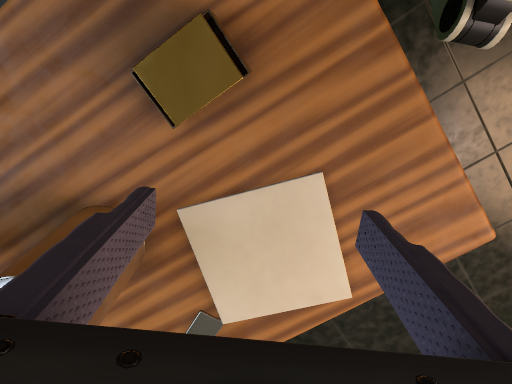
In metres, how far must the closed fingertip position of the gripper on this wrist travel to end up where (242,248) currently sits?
0.385

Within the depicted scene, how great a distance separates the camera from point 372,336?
63.73 inches

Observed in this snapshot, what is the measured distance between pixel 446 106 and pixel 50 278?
4.565 ft

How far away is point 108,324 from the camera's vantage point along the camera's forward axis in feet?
2.174

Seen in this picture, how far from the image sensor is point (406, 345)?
1.628 m

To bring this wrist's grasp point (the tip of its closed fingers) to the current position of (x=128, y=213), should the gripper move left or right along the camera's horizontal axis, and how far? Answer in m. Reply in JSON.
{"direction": "left", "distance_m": 0.060}

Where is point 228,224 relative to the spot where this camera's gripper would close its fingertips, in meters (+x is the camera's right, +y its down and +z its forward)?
(-0.046, 0.038, 0.361)

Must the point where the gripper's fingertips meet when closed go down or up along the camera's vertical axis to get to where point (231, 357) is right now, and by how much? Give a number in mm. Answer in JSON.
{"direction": "down", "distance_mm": 18}

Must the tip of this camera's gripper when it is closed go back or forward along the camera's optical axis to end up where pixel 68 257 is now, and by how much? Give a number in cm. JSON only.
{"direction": "back", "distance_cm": 9.0}

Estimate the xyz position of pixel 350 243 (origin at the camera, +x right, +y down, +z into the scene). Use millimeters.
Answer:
(156, 85, 577)

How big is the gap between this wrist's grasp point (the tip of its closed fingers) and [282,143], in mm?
329

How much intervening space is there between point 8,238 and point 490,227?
80.4 centimetres

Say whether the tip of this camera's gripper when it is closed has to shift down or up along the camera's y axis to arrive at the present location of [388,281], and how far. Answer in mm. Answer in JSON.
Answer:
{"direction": "down", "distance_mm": 26}

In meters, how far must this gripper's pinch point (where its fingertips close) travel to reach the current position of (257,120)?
0.327

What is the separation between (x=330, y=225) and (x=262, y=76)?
253 mm

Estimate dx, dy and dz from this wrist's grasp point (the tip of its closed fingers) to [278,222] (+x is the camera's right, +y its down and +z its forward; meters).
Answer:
(0.035, 0.034, 0.356)

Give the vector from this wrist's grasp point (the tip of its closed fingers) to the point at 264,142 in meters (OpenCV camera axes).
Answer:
(0.011, -0.089, 0.315)

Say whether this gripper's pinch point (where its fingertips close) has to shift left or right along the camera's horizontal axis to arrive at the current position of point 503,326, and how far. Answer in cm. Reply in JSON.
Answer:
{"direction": "right", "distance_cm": 7.6}

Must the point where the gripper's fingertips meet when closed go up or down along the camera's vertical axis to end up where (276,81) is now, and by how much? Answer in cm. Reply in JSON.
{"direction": "up", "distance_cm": 17.1}

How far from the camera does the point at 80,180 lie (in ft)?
1.834
